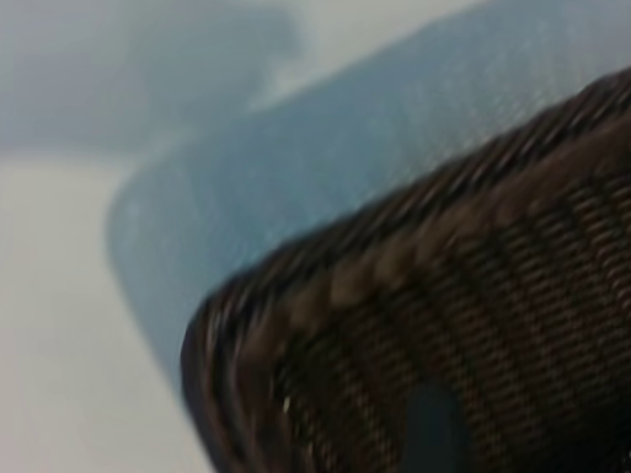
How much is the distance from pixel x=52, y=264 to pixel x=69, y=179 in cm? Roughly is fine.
about 3 cm
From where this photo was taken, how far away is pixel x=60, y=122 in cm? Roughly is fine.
about 25 cm
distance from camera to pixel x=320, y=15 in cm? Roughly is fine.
about 25 cm
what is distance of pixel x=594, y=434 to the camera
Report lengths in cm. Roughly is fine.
about 27 cm
